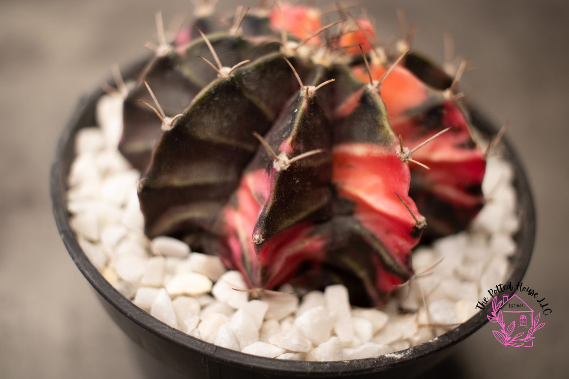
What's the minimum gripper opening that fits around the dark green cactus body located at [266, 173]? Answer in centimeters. Approx. 5.1 centimeters.
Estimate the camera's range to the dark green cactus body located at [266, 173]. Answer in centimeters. Approx. 11.7 centimeters.
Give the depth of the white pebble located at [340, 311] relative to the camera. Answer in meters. Approx. 0.125 meters.
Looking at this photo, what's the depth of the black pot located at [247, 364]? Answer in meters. Approx. 0.108 meters.
